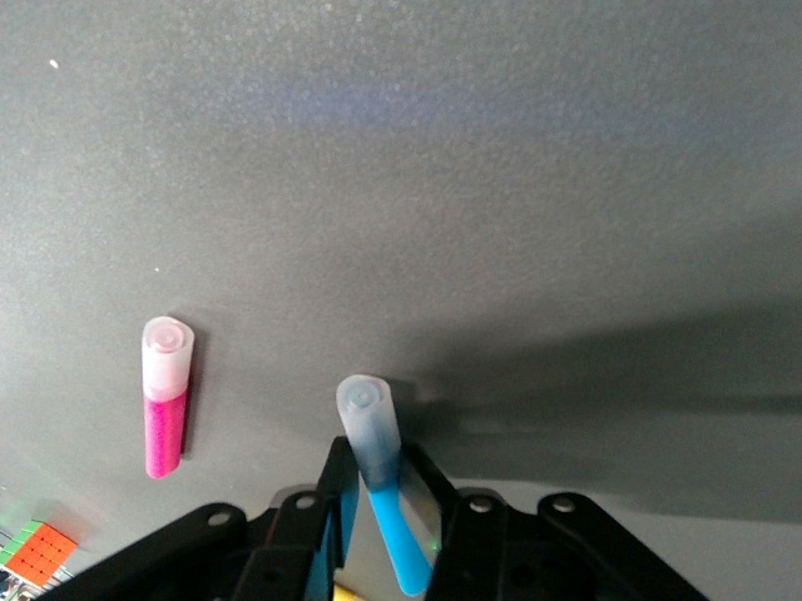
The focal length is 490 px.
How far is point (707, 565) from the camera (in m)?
0.133
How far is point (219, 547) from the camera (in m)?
0.105
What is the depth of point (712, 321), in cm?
8.5
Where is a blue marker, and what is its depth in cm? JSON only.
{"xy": [366, 410], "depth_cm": 12.7}
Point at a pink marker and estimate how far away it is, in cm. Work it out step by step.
Location: (168, 338)
Endpoints: (144, 397), (186, 397)
Span in the image = 186 - 144 = 42 px
Real span ≈ 1.4 cm
Distance from the camera = focal length × real span / span in the image = 490 × 1.4 / 42 = 16.3 cm
